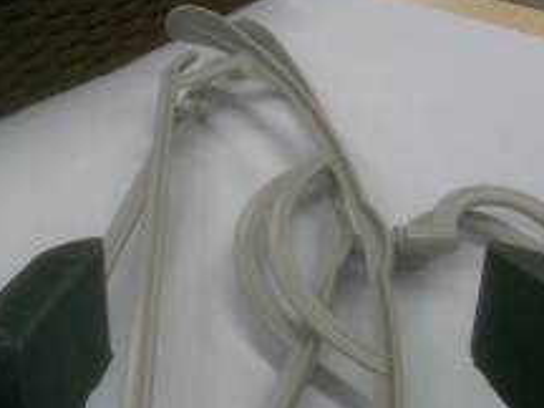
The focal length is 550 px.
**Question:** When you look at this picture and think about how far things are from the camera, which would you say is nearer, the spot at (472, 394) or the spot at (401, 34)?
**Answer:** spot at (472, 394)

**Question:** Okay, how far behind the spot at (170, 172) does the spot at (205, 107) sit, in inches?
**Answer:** 2.2

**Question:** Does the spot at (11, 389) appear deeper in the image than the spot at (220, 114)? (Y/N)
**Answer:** N

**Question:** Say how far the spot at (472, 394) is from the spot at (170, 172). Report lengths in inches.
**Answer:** 7.4

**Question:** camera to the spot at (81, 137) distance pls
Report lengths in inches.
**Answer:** 13.4

